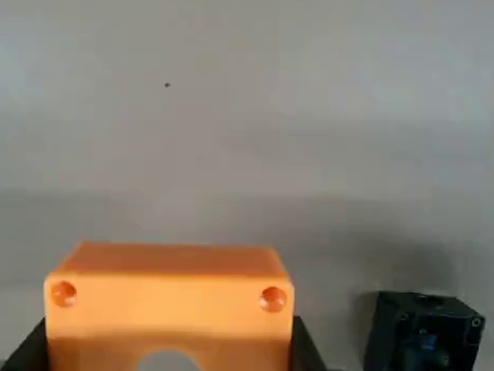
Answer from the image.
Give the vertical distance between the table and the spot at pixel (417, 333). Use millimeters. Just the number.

38

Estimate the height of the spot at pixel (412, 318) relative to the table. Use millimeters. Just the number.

35

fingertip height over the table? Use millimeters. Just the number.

170

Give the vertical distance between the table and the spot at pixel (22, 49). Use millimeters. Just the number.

0

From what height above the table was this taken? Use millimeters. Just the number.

312

